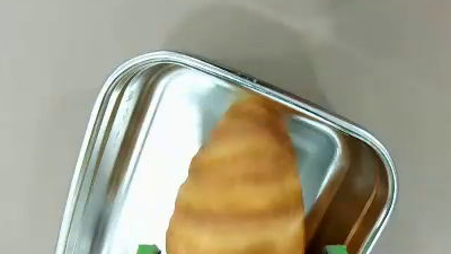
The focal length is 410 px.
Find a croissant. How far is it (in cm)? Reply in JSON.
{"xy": [238, 220], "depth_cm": 17.7}
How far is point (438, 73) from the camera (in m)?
0.20
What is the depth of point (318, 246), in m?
0.21
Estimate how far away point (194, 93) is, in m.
0.20
